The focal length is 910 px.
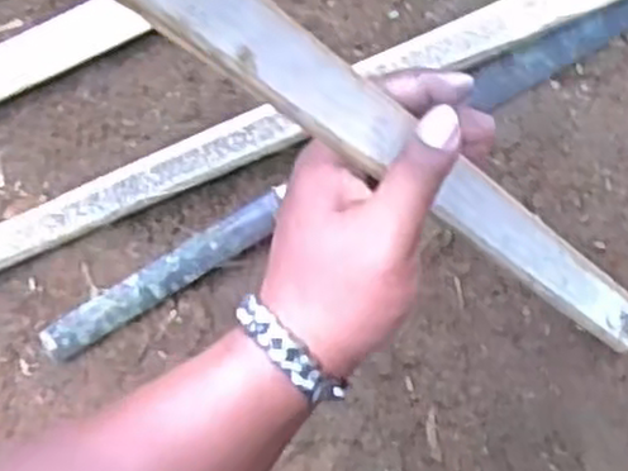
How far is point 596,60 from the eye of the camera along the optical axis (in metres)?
0.546

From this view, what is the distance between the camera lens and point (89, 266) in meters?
0.612

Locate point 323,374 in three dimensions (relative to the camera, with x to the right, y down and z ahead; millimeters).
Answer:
(4, 56, 374)

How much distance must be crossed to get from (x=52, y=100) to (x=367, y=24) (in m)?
0.222

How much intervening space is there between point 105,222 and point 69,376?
0.106 metres

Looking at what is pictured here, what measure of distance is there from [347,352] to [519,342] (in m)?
0.220

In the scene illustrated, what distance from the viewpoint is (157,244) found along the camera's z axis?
613 mm

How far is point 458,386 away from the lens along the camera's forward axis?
56.3 centimetres

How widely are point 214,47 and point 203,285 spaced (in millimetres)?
298

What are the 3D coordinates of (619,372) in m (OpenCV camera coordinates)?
(0.184, 0.083, 0.539)

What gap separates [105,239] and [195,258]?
6.2cm

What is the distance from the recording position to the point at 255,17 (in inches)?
12.87

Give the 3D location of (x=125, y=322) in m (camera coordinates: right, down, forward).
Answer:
(-0.120, 0.055, 0.608)

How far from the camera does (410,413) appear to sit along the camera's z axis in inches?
22.45

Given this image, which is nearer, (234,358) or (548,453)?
(234,358)

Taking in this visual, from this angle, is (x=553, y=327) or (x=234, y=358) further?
(x=553, y=327)

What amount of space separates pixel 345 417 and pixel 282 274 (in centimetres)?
22.7

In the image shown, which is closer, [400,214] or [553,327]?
[400,214]

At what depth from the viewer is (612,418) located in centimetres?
53.9

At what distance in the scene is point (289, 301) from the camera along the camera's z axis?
0.372 m

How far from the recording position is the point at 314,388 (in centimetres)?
37.3
